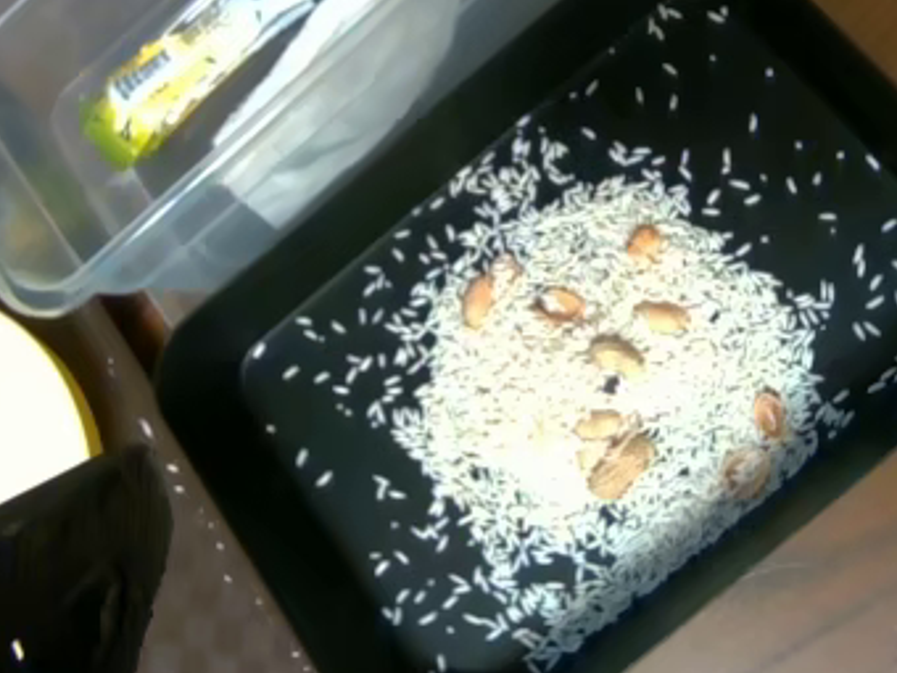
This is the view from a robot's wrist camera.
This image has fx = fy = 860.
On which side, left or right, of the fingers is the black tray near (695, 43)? right
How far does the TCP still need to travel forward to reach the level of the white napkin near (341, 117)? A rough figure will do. 22 cm
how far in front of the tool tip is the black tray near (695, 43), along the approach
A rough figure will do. 26 cm
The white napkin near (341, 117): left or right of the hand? left
